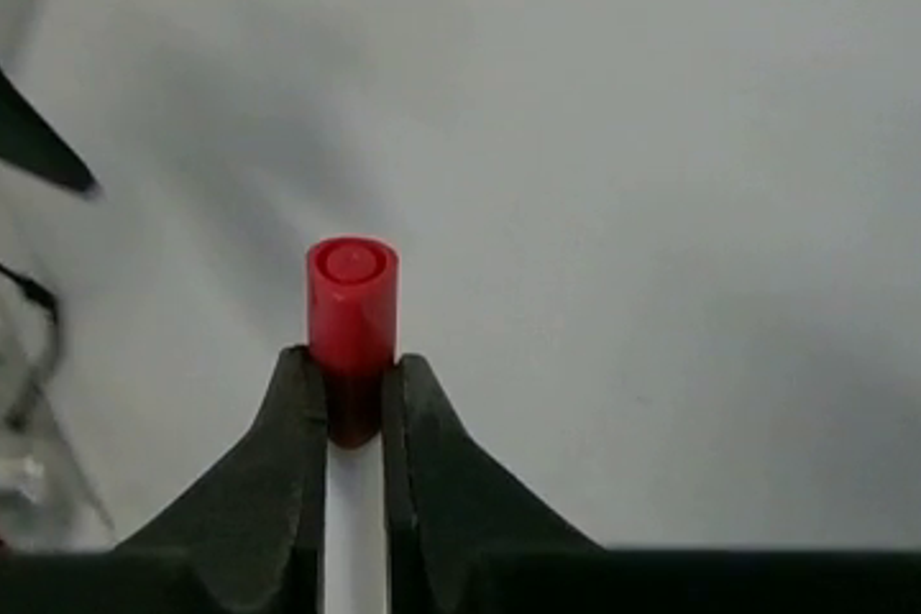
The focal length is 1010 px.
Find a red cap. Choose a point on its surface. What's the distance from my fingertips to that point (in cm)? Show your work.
Where the fingertips would meet: pixel (360, 371), depth ≈ 14.9 cm
Red cap: pixel (351, 269), depth ≈ 13.1 cm
Ahead = object depth - fingertip depth = 13.1 - 14.9 = -1.8 cm
Right of the fingertips ≈ -0.1 cm
Down from the fingertips ≈ -1.6 cm
Distance = sqrt(ahead^2 + right^2 + down^2) = sqrt((-1.8)^2 + (-0.1)^2 + (-1.6)^2) = 2.4 cm
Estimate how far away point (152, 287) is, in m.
0.612
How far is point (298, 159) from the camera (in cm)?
51.9
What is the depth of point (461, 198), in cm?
42.6
